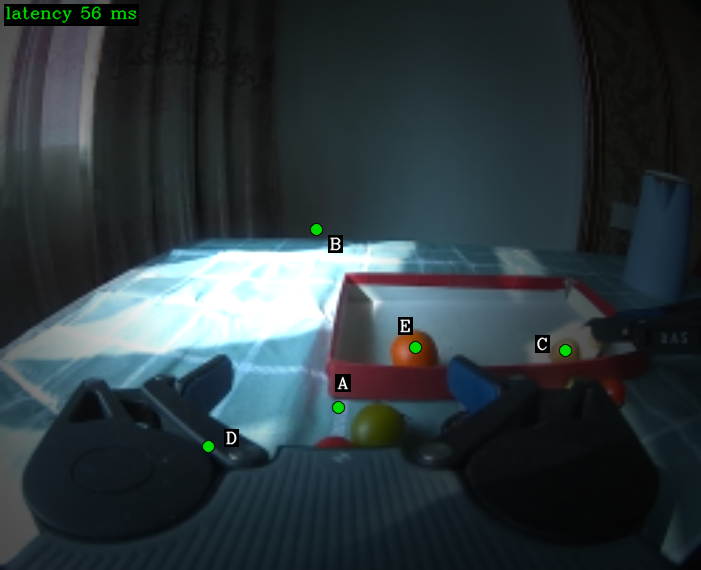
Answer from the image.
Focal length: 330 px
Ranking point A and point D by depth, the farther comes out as point A.
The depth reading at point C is 24 cm.
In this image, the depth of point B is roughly 137 cm.
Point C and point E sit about 15 cm from each other.
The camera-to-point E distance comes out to 23 cm.
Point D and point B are 134 cm apart.
